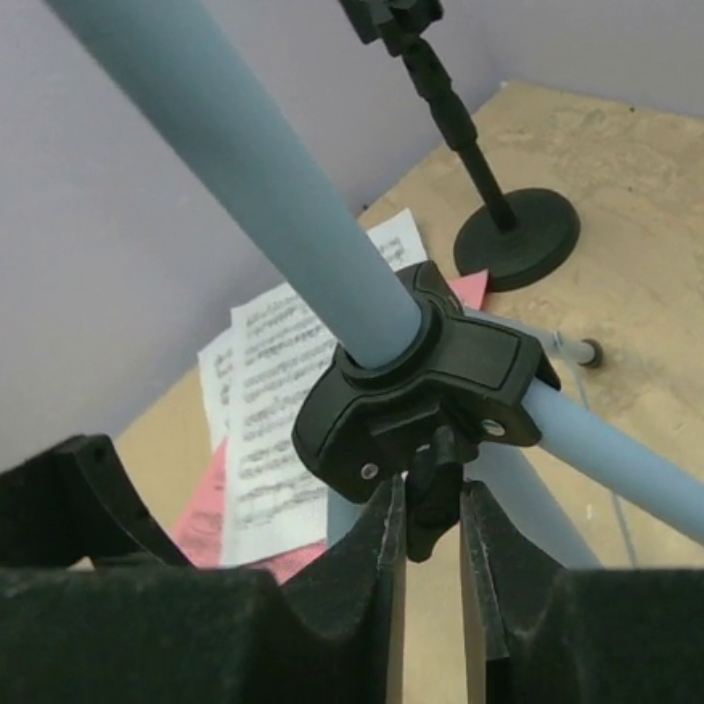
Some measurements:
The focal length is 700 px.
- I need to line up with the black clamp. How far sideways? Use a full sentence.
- The left/right displacement of the black clamp relative to the tool tip is 0.8cm left.
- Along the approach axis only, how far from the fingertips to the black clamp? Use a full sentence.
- Projected onto the approach axis, the distance from the fingertips to the black clamp comes to 1.6cm.
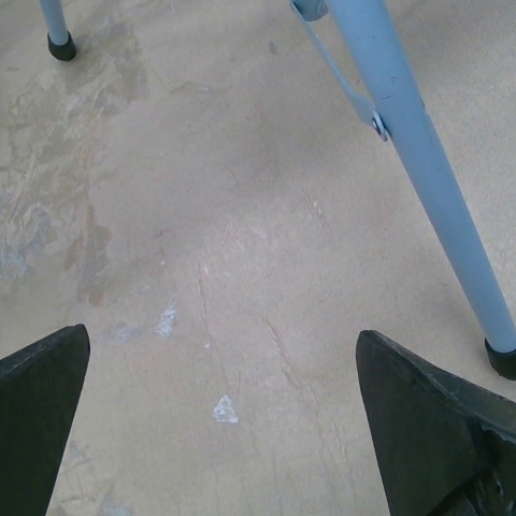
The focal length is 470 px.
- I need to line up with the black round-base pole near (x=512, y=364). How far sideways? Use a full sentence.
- The left/right displacement of the black round-base pole near (x=512, y=364) relative to the tool tip is 13.2cm right.
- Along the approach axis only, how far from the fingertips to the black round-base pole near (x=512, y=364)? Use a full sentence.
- Projected onto the approach axis, the distance from the fingertips to the black round-base pole near (x=512, y=364) comes to 2.6cm.
